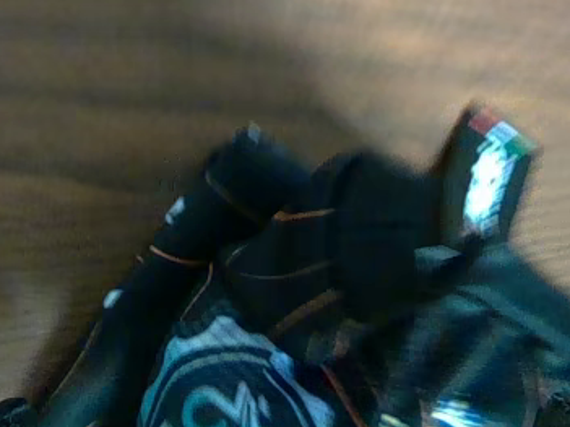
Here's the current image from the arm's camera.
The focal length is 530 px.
The spot at pixel (272, 219) sits 12.8 cm from the camera.
The spot at pixel (176, 116) lies at roughly 13.0 cm from the camera.
The real-world distance between the spot at pixel (176, 116) and the spot at pixel (272, 219) is approximately 3.4 cm.
From where the picture was taken, the spot at pixel (262, 94) is about 13.6 cm away.
The camera is separated from the spot at pixel (531, 169) by 16.3 cm.
From the spot at pixel (497, 83) to the spot at pixel (262, 94) it is 7.4 cm.
In camera coordinates, the spot at pixel (497, 83) has a depth of 15.9 cm.
